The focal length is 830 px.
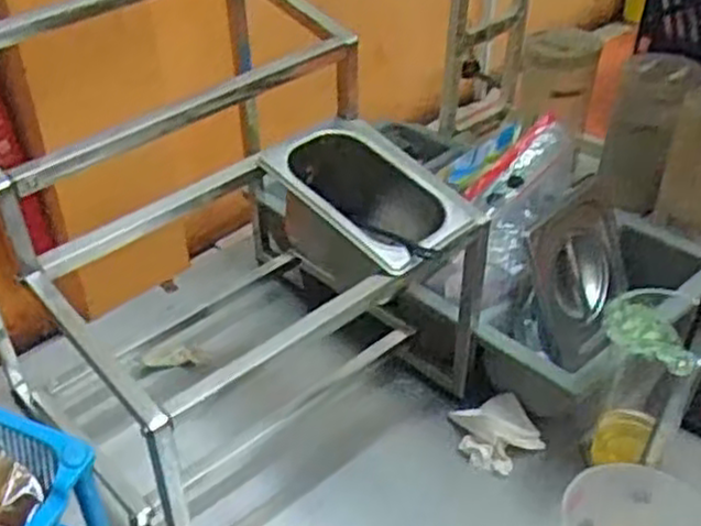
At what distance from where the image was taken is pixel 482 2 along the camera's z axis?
1.08 m

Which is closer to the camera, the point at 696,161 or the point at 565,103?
the point at 696,161

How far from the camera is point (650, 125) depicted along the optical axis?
103.0 cm

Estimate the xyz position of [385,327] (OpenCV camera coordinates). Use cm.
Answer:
(3.4, 6.6, 84.9)

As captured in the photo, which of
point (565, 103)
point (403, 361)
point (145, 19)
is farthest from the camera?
point (145, 19)

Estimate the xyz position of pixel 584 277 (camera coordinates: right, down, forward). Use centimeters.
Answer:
(24.6, 1.7, 91.5)

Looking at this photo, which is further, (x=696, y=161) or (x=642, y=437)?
(x=696, y=161)

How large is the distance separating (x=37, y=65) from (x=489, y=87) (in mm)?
840

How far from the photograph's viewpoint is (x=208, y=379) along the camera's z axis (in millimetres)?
922

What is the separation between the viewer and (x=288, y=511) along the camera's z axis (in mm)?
781

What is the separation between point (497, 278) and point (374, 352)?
0.14 meters

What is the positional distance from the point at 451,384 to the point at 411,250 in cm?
19.5

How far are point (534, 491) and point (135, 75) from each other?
3.629 ft

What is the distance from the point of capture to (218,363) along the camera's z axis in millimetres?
932

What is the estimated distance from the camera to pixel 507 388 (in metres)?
0.85

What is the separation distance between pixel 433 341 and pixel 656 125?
16.14 inches

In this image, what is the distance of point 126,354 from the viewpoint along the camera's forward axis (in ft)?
2.96

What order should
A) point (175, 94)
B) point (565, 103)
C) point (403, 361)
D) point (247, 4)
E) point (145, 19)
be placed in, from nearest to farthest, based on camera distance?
point (403, 361), point (247, 4), point (565, 103), point (145, 19), point (175, 94)

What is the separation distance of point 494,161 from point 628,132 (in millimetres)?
221

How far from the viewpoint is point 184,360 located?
0.93 m

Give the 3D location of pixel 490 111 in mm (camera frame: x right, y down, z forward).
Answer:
(203, -222, 1267)

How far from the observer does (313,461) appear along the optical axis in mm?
809
